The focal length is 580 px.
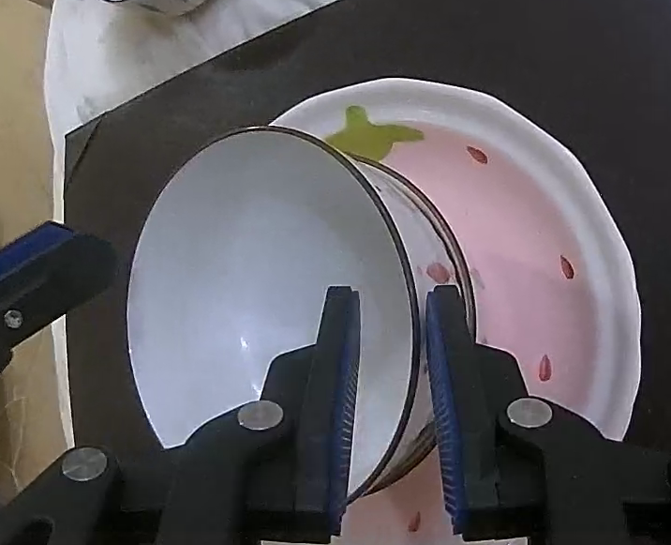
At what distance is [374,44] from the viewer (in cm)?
27.1

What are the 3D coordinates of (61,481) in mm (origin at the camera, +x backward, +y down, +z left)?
(-70, 30, 38)

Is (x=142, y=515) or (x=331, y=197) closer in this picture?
(x=142, y=515)

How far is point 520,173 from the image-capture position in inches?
7.50

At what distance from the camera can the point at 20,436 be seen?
1.28 metres

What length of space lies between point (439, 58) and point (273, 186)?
12.2 cm

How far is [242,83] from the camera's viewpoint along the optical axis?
1.027ft

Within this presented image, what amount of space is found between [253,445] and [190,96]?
29.6cm

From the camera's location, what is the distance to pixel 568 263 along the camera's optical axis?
18.6 cm

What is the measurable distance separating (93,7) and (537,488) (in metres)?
0.47

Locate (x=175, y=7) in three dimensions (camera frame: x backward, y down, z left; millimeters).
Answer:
(-324, -161, 104)

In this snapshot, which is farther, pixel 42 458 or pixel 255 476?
pixel 42 458

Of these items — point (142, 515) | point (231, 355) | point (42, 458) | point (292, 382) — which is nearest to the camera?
point (142, 515)

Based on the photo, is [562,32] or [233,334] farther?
[562,32]

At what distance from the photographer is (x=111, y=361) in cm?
35.1

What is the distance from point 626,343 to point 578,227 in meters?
0.04

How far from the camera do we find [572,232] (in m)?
0.18

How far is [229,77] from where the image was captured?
1.048ft

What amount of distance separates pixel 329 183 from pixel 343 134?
0.07 meters

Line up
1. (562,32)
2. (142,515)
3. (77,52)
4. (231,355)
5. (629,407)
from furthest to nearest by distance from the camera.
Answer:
1. (77,52)
2. (562,32)
3. (231,355)
4. (629,407)
5. (142,515)

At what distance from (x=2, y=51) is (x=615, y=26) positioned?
6.253 ft

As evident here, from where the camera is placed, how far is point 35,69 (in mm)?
1390

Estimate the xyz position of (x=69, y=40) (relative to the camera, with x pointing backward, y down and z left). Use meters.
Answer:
(-0.416, -0.180, 0.226)
